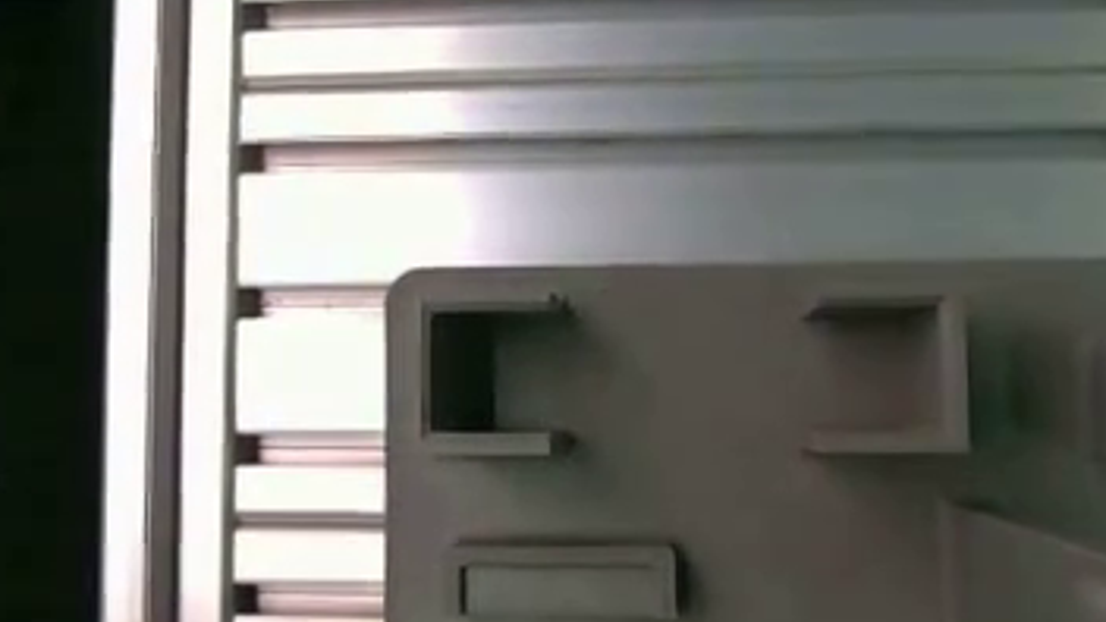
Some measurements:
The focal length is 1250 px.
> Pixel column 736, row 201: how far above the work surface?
0.0 cm
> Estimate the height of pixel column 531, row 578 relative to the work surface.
1.8 cm
